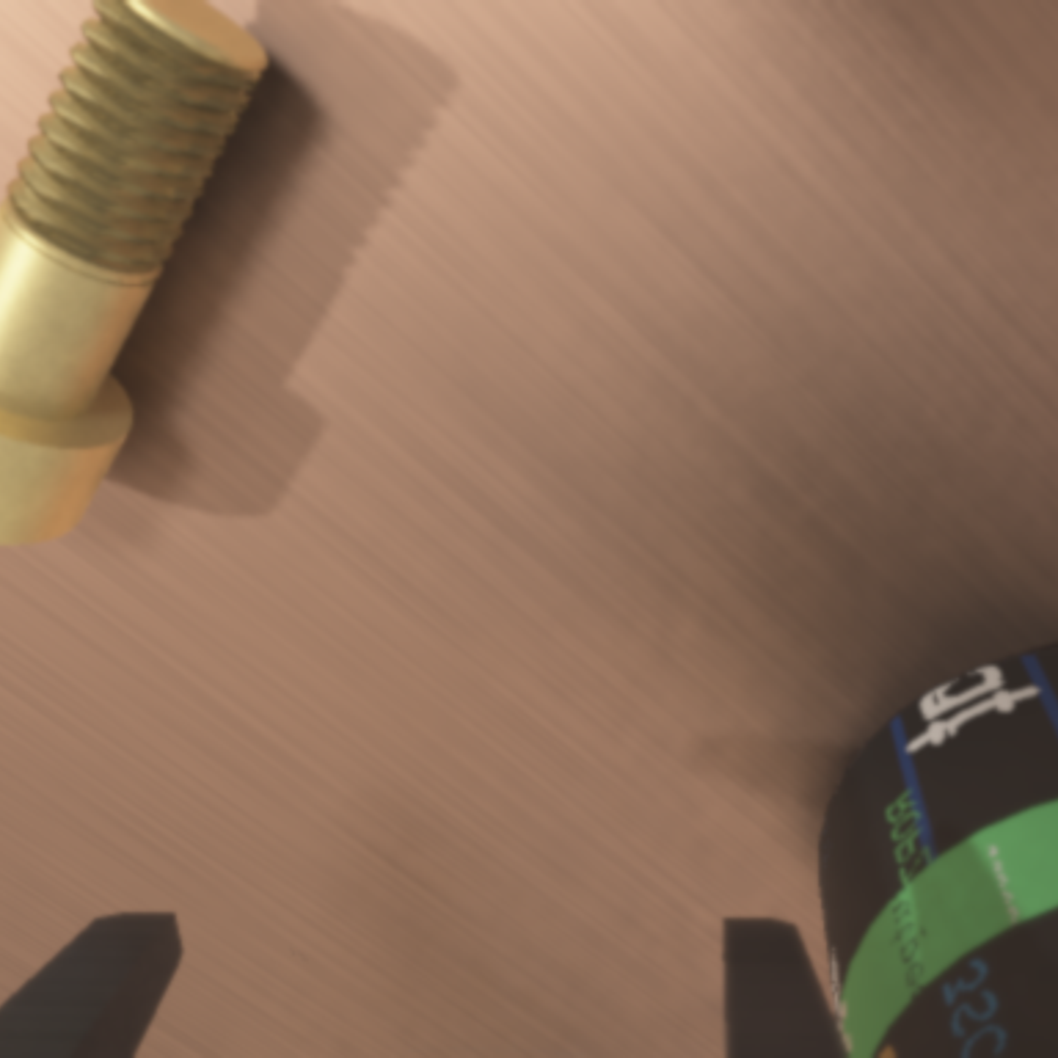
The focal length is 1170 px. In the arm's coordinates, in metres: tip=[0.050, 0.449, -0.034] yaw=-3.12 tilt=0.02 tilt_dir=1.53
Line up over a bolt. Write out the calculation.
Bolt: pixel (86, 254)
Spot straight below the gripper: (525, 661)
Error right in the picture ≈ -0.038 m
Error up in the picture ≈ 0.057 m
Picture right, in the arm's axes = (cos(yaw), sin(yaw)) = (cos(-3.12), sin(-3.12)) = (-1.000, -0.022)
Picture up, in the arm's axes = (-sin(yaw), cos(yaw)) = (0.022, -1.000)
Move = error right * picture right + error up * picture up = -0.038 * (-1.000, -0.022) + 0.057 * (0.022, -1.000) = (0.039, -0.056) m
Goal = tip + move = (0.050, 0.449) + (0.039, -0.056) = (0.089, 0.393) m
Length of the move = sqrt(0.039^2 + (-0.056)^2) = 0.068 m
Lined up already (within 0.02 m)? 0.068 >= 0.02, so no
